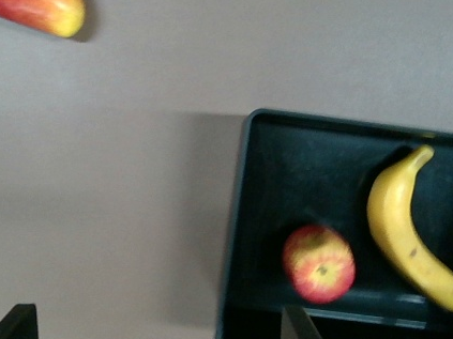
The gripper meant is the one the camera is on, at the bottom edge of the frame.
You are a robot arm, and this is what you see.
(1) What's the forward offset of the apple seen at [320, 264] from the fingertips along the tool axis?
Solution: Close to 238 millimeters.
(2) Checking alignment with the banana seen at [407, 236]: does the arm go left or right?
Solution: For the banana seen at [407, 236], it's right.
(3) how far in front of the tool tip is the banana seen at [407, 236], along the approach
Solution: The banana seen at [407, 236]: 265 millimeters.
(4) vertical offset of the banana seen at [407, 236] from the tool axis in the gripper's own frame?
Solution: Move the gripper 29 millimeters down.
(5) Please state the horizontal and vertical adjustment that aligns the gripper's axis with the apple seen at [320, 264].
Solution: Move the gripper 142 millimeters to the right and 50 millimeters down.
